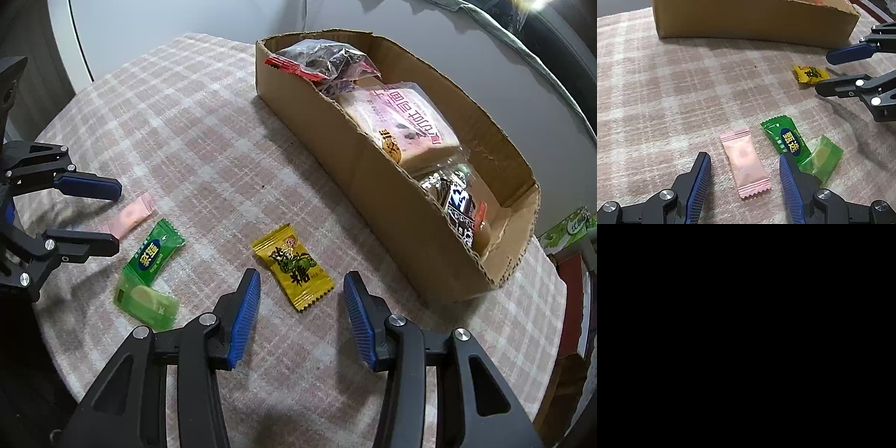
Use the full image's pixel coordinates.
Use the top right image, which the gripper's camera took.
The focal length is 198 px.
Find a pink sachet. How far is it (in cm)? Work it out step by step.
Pixel: (746, 163)
Opposite edges: (731, 167), (759, 157)
Apparent size = sqrt((759 - 731)^2 + (167 - 157)^2) = 30 px
Real size: about 2.0 cm
Distance from the camera = focal length * real size / apparent size = 198 * 2.0 / 30 = 13.2 cm
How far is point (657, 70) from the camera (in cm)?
17.6
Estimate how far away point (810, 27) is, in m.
0.21
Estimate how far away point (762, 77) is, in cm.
19.2
